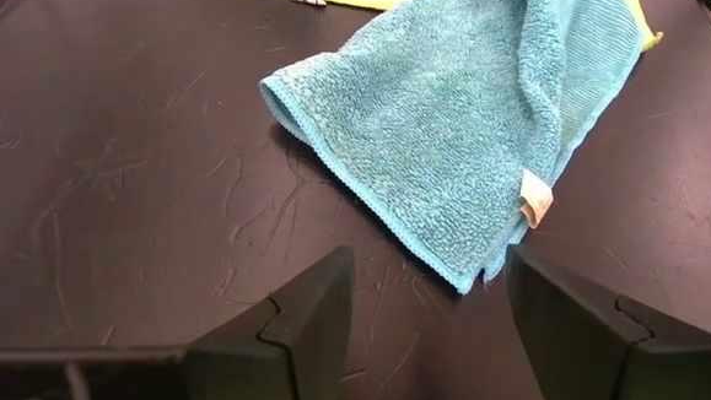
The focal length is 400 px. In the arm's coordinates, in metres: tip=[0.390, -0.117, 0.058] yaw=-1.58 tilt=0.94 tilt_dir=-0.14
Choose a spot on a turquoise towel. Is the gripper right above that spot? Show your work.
Turquoise towel: at (467, 119)
Where the gripper would land: (394, 327)
Gap right in the image ≈ 0.037 m
Gap up in the image ≈ 0.106 m
Image right, in the arm's axes = (cos(yaw), sin(yaw)) = (cos(-1.58), sin(-1.58)) = (-0.009, -1.000)
Image up, in the arm's axes = (-sin(yaw), cos(yaw)) = (1.000, -0.009)
Move = gap right * image right + gap up * image up = 0.037 * (-0.009, -1.000) + 0.106 * (1.000, -0.009) = (0.106, -0.038) m
Goal = tip + move = (0.390, -0.117) + (0.106, -0.038) = (0.496, -0.155) m
Length of the move = sqrt(0.106^2 + (-0.038)^2) = 0.113 m
Lined up (within 0.02 m)? 0.113 >= 0.02, so no
